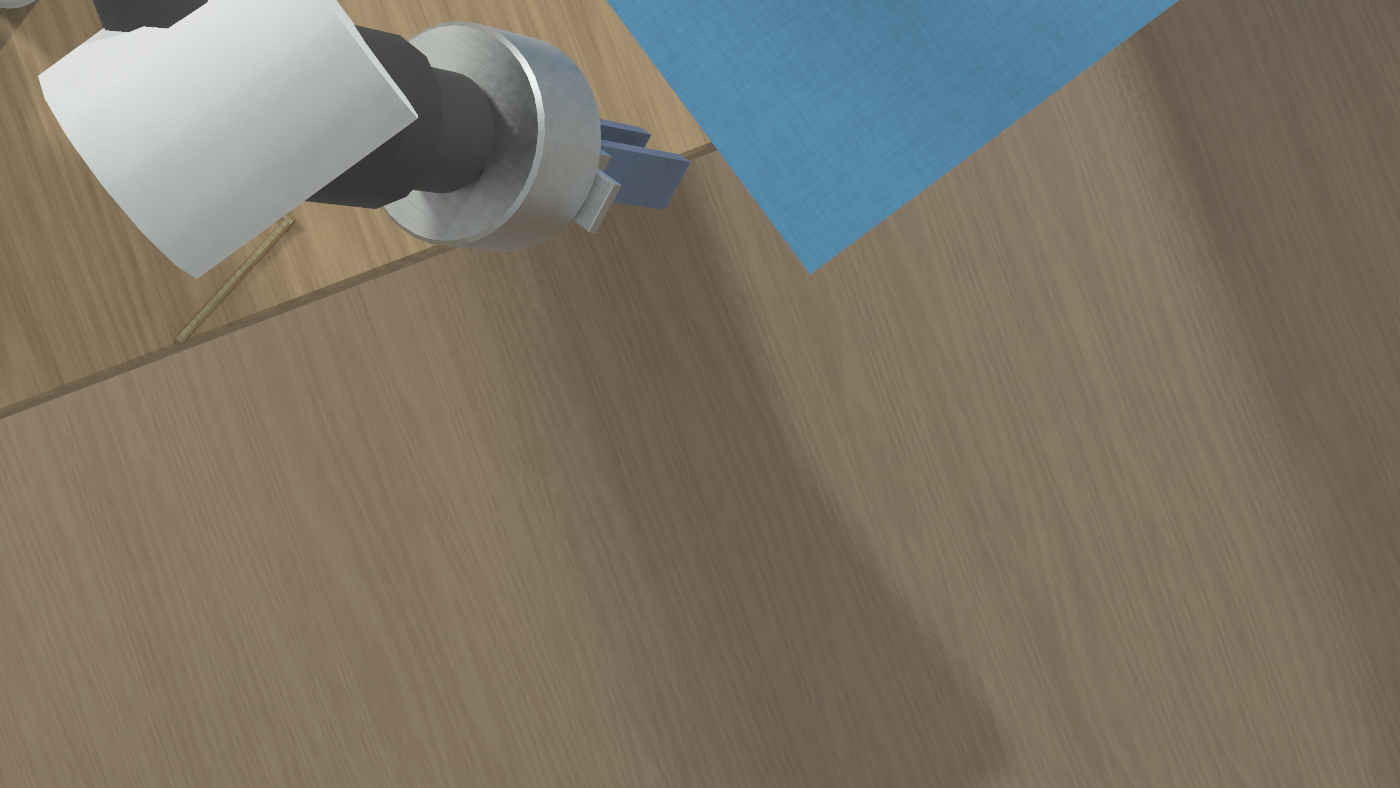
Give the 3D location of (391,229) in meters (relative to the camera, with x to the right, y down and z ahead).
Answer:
(-0.149, -0.079, 1.000)

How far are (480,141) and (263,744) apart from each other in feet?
3.645

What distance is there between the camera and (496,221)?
29.29 inches

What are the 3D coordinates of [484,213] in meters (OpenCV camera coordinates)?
(-0.077, -0.065, 0.747)

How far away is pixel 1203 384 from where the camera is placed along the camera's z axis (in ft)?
5.694

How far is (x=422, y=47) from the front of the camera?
0.760 metres

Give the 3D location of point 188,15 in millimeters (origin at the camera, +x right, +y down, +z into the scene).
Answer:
(-153, -113, 621)

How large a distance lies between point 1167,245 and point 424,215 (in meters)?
1.094

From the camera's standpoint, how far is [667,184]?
867 millimetres

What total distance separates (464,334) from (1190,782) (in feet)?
2.341

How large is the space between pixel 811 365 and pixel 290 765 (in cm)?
54.9

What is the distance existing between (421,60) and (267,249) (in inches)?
12.67

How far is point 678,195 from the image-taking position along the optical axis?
173.5cm

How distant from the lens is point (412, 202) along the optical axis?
0.762 metres

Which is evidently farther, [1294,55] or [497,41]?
[1294,55]

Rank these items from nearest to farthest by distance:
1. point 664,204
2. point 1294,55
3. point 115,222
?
point 664,204 < point 115,222 < point 1294,55

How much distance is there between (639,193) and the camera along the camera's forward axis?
0.854 m

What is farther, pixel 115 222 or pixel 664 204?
pixel 115 222

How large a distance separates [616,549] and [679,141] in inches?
30.73

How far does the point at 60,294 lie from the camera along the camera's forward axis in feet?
3.282

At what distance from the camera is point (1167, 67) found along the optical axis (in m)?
1.734

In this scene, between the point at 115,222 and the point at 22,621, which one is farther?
the point at 22,621

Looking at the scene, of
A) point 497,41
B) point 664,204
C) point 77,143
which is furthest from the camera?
point 664,204
